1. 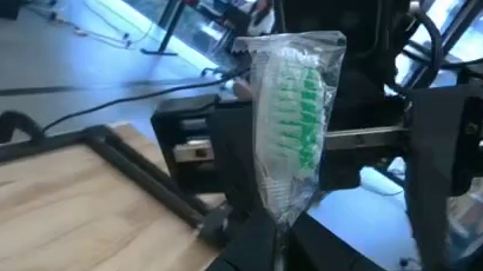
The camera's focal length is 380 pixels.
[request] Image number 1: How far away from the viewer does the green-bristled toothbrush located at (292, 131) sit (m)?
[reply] 0.10 m
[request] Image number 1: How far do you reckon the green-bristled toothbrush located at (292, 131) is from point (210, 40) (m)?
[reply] 4.58 m
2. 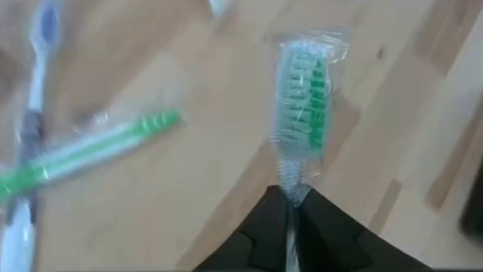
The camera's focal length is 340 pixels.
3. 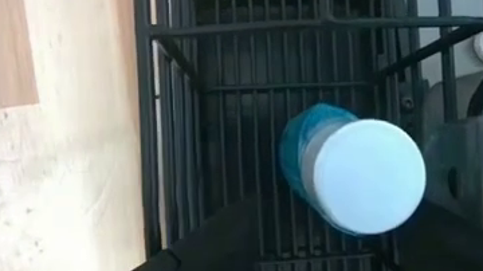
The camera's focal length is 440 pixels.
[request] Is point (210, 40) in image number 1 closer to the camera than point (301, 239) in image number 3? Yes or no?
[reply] no
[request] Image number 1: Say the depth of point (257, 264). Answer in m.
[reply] 0.07 m
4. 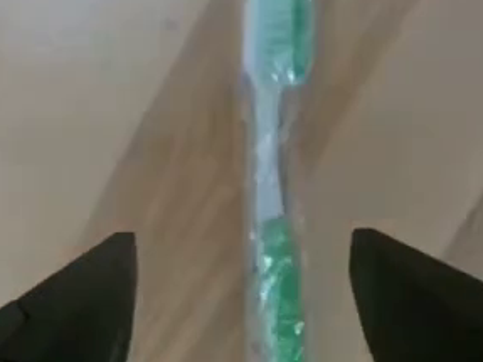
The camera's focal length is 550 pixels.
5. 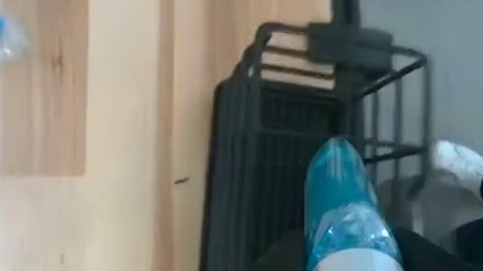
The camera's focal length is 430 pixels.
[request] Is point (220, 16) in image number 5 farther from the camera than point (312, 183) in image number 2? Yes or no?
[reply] yes
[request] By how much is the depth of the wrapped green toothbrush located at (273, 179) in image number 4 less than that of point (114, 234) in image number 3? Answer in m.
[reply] 0.03 m
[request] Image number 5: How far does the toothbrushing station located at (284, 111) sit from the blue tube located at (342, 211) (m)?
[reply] 0.17 m
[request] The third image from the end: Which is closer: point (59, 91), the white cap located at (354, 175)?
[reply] the white cap located at (354, 175)
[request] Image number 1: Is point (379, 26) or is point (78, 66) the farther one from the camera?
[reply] point (78, 66)
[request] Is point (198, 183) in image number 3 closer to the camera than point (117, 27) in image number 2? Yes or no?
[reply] yes
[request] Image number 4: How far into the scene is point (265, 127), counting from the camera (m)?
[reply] 0.14 m
